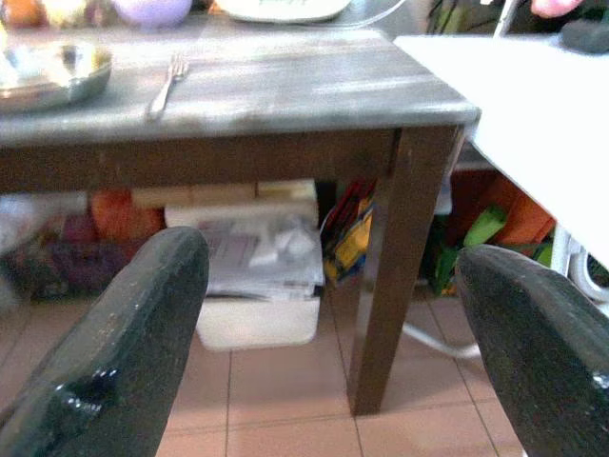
- Which is more close to camera, the spot at <439, 438> or the spot at <586, 101>?
- the spot at <586, 101>
- How far is the spot at <439, 438> away from the spot at <34, 289>? No need to be exact. Write numbers in words.
- one hundred eleven centimetres
- Please tell me the depth of the spot at <300, 437> as seen from the camera. No need to be exact. Write numbers in words.
- eighty-three centimetres
- please estimate depth for the spot at <34, 289>
No need to be exact. Write numbers in words.
- one hundred eight centimetres
- Is the spot at <341, 387> less than 200 centimetres from the camera? Reply YES or NO.
- YES
- Distance from the spot at <586, 101> to the spot at <339, 342>? No need to be exact. Write numbers in words.
- seventy-six centimetres
